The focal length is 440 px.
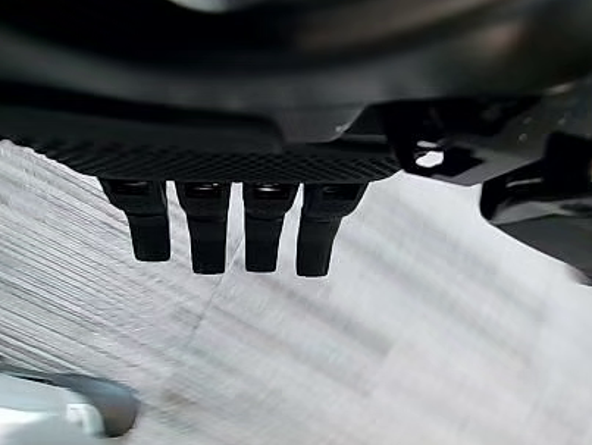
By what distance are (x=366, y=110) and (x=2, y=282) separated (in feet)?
1.828

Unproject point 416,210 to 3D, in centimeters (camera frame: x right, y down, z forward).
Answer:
(18.3, -1.6, 71.0)

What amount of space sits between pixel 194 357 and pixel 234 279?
0.114 meters

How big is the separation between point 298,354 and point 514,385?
1.306 ft

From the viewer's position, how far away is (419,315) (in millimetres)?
694

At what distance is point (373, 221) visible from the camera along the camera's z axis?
67.7 centimetres

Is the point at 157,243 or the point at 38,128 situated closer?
the point at 38,128

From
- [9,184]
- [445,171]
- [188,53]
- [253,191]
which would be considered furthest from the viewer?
[9,184]

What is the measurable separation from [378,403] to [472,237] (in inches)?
12.07

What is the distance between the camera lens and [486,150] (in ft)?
0.225

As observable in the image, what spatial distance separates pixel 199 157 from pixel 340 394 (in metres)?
0.615

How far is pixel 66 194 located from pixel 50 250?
2.78 inches

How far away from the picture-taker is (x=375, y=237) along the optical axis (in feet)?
2.212

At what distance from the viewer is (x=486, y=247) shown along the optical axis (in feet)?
2.499

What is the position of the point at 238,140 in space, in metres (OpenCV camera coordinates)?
(-0.009, -0.012, 0.068)

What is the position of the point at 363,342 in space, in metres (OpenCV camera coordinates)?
(0.098, 0.178, 0.651)

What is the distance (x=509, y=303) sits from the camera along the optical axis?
2.524 ft

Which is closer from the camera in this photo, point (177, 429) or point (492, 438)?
point (177, 429)

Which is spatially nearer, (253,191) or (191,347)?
(253,191)

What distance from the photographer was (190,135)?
0.211 feet

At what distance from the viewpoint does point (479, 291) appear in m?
0.747

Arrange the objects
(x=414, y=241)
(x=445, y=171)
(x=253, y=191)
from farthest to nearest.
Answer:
(x=414, y=241), (x=253, y=191), (x=445, y=171)

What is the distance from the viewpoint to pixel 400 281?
0.685 m
